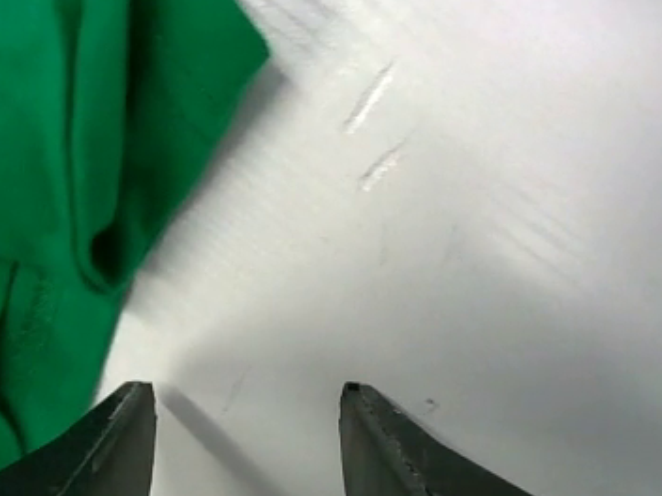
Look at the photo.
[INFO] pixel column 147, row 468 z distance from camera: 139mm.
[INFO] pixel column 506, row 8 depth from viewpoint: 143mm.
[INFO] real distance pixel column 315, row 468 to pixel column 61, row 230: 72mm.
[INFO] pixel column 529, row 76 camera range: 145mm.
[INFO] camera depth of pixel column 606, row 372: 151mm.
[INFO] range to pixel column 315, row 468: 155mm.
